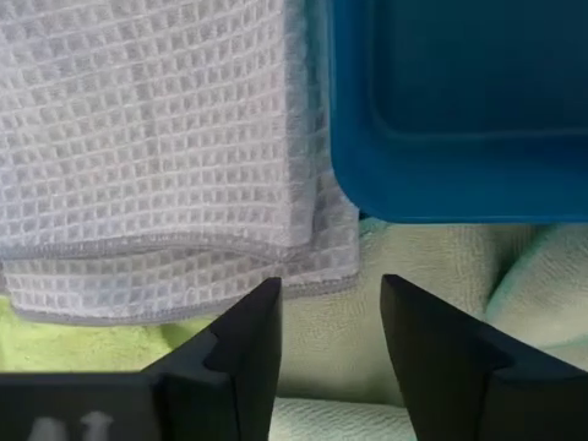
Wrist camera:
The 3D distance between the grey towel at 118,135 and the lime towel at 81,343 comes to 14 centimetres.
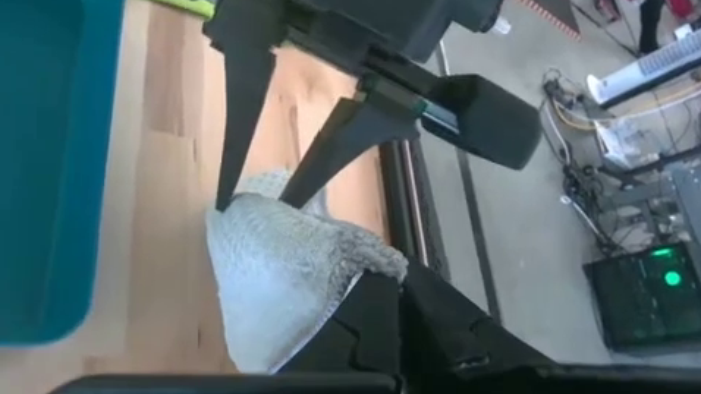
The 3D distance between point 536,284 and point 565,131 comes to 124 centimetres.
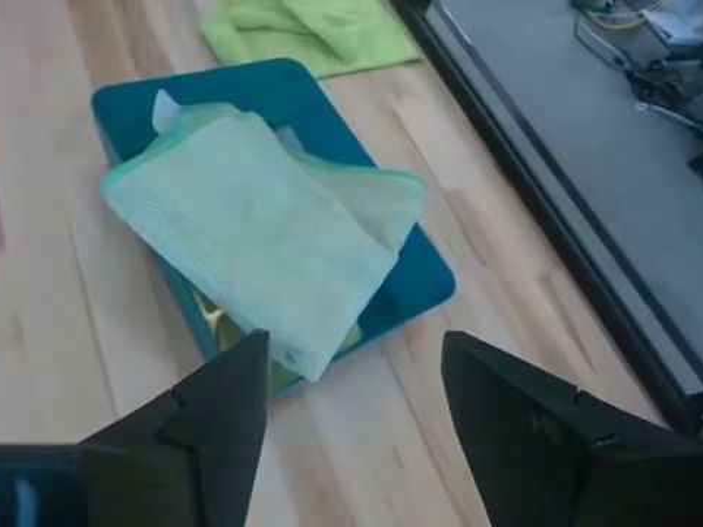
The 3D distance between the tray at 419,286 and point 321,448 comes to 14 centimetres.
